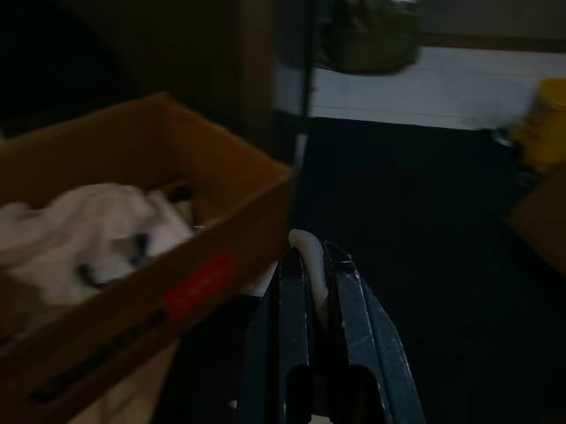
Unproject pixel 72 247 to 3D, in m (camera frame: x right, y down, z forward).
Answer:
(-0.283, 0.050, 0.480)

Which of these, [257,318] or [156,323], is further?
[156,323]

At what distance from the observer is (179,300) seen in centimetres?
43.9

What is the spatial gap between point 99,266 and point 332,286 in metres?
0.504

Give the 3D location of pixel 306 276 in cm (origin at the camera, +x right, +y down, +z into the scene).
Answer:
(0.5, 1.6, 8.7)

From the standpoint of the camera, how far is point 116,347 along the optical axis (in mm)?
398

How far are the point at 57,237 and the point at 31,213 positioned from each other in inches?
2.81

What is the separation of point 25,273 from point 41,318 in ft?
0.242

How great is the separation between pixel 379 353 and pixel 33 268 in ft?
1.738

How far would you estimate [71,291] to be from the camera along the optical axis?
472 mm

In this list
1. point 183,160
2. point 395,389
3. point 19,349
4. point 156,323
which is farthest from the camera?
point 183,160

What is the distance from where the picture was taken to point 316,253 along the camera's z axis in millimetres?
94

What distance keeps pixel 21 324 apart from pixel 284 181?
0.412 meters

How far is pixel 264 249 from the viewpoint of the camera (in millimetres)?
539

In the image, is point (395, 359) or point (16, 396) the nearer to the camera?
point (395, 359)

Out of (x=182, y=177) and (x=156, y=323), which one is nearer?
(x=156, y=323)

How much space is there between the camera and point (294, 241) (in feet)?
0.325

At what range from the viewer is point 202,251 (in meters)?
0.417

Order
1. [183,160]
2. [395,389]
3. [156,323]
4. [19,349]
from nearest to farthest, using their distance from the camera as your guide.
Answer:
[395,389] → [19,349] → [156,323] → [183,160]

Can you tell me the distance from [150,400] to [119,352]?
48.5 centimetres

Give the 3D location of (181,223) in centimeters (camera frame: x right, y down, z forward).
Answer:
(-16.9, 2.2, 58.6)

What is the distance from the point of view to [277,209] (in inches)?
19.56

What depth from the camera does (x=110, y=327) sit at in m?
0.372
